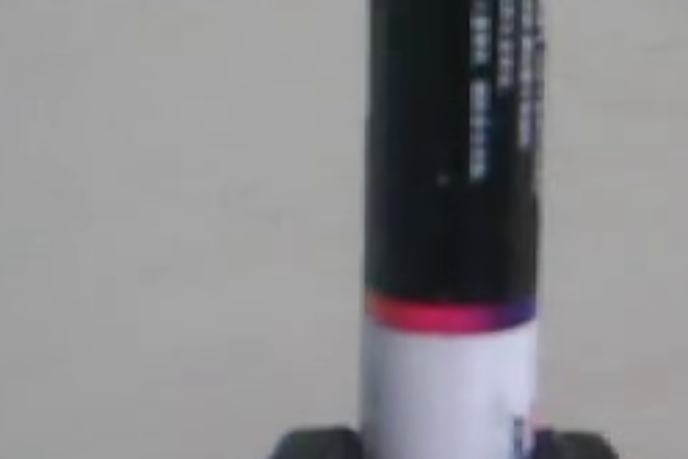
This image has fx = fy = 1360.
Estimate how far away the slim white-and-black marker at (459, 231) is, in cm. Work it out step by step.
Actual span: about 1.3 cm
Edge pixels: (365, 230), (536, 233)
Span in pixels = sqrt((536 - 365)^2 + (233 - 230)^2) = 171 px
Depth = focal length * actual span / span in pixels = 1360 * 1.3 / 171 = 10.3 cm
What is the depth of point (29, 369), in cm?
40.6
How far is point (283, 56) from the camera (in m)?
0.38
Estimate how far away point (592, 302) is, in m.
0.33
